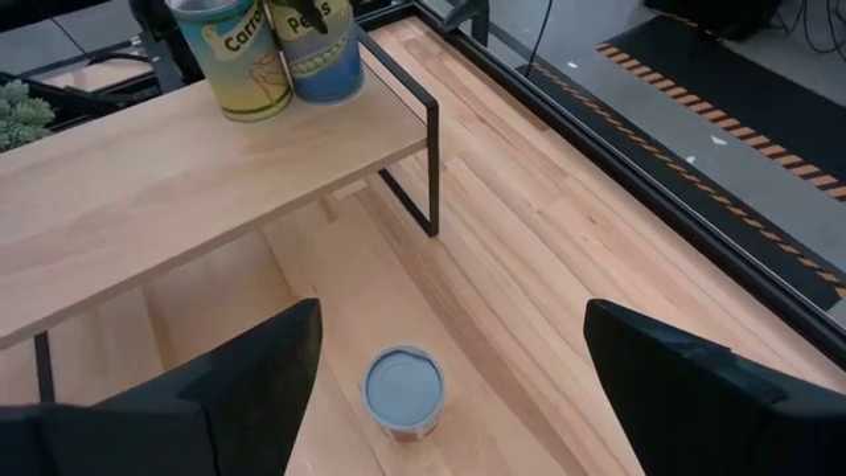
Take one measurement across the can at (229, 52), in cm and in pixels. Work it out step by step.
True size ≈ 6.4 cm
Edge pixels: (201, 67), (272, 31)
Size in pixels = √((272 - 201)² + (67 - 31)²) = 80 px
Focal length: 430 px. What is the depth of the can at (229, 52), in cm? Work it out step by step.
Depth = focal length · true size / size in pixels = 430 · 6.4 / 80 = 34.4 cm
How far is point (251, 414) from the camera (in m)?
0.07
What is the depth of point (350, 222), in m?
0.50
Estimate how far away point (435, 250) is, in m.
0.47
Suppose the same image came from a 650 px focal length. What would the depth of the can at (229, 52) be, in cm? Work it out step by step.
Depth = focal length · true size / size in pixels = 650 · 6.4 / 80 = 52.0 cm
